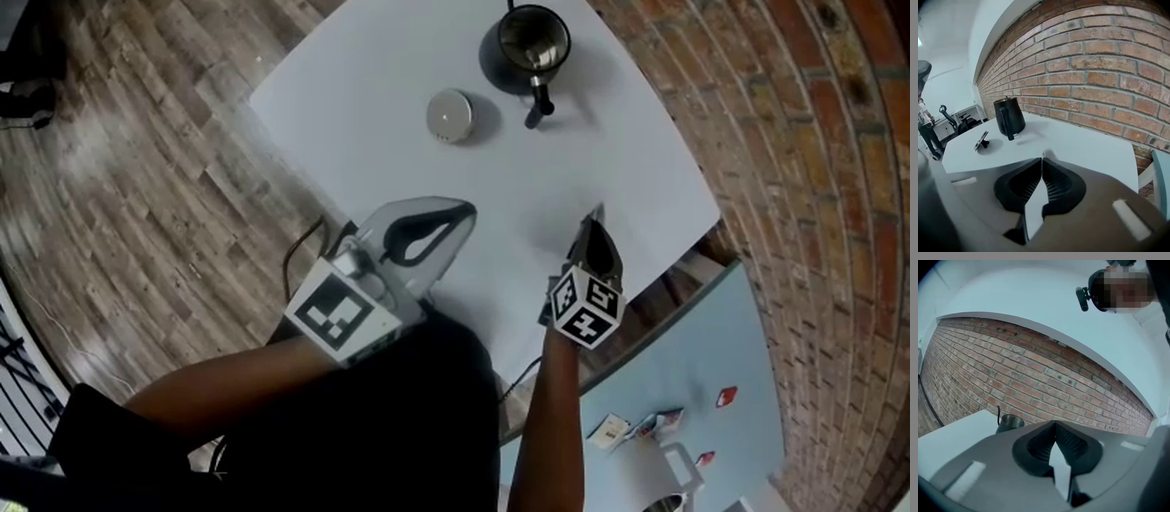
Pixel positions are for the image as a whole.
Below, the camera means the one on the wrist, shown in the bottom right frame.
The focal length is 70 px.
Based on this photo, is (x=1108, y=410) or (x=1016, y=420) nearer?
(x=1016, y=420)

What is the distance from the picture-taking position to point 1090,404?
507 millimetres

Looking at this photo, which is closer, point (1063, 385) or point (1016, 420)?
point (1016, 420)

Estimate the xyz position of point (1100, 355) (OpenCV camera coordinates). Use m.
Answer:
(0.357, -0.198, 0.372)

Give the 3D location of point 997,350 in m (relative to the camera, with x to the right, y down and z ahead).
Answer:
(-0.358, -0.265, 0.502)

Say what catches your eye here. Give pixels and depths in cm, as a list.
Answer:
- teapot [1011, 421]: 34.0 cm

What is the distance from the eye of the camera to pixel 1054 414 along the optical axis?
1.649ft

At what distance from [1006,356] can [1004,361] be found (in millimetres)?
36

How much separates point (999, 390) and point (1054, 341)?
20.80 inches

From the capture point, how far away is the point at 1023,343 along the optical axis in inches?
19.84

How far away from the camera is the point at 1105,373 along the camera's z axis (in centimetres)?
50.9

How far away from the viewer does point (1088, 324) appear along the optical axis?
1.208 ft

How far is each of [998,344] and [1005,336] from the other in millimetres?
79

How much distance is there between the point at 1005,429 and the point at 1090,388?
0.588 m

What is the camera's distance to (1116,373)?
42.7 cm

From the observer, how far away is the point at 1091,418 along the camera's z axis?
50.6 cm

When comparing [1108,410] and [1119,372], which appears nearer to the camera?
[1119,372]

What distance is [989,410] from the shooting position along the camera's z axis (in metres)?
0.497
